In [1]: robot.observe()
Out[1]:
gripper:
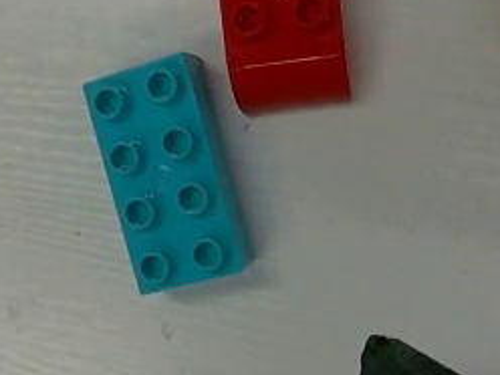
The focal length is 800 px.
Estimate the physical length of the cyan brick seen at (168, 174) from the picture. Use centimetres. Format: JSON {"result_cm": 6.3}
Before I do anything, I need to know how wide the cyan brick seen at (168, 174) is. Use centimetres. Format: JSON {"result_cm": 3.4}
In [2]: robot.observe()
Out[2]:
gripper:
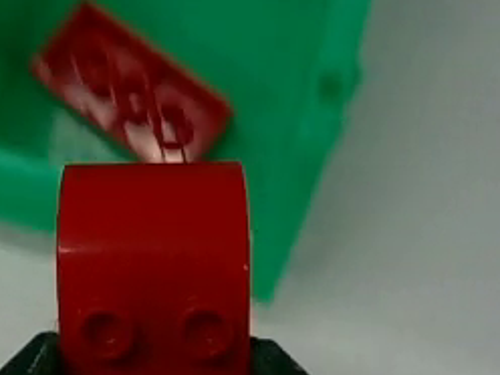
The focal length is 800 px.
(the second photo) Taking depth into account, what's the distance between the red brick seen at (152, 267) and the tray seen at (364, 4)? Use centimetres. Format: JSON {"result_cm": 11.5}
